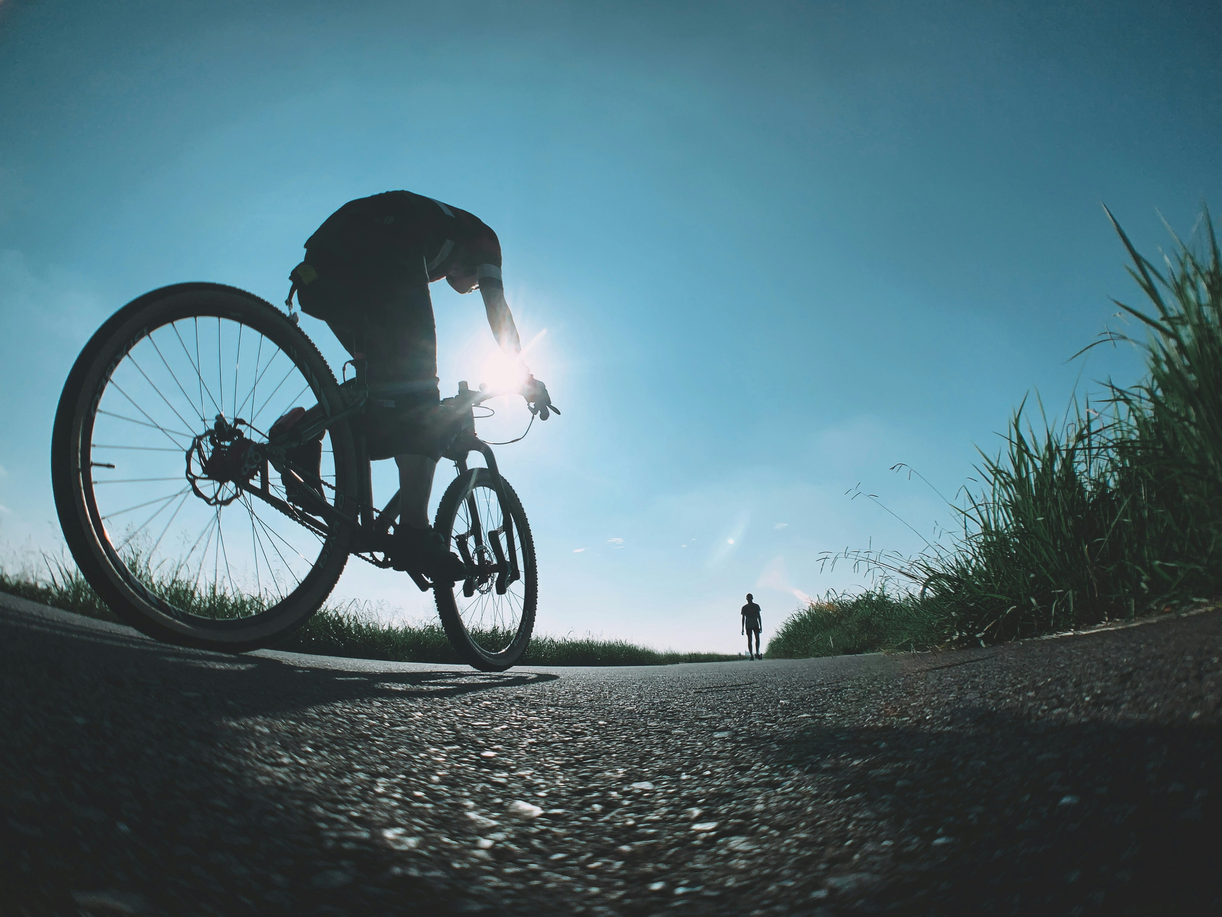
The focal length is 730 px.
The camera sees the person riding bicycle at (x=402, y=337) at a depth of 228.1cm.
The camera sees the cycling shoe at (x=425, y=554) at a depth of 226.2cm.
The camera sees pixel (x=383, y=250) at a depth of 233.1cm.
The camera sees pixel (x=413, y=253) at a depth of 237.8cm.
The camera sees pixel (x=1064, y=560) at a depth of 190.3cm.
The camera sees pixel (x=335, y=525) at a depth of 202.9cm.
